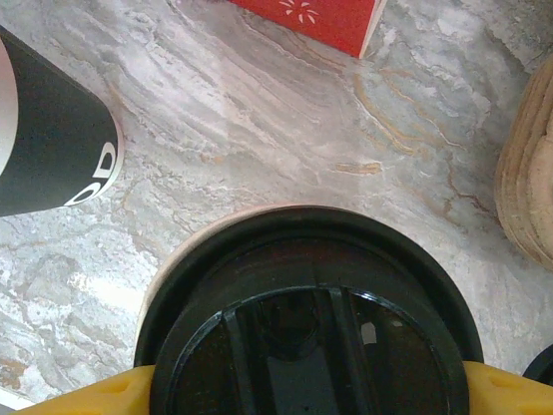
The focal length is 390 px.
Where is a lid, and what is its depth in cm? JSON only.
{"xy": [307, 361], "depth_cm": 8.1}
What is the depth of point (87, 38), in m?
0.210
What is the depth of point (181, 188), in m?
0.215
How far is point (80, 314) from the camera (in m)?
0.221
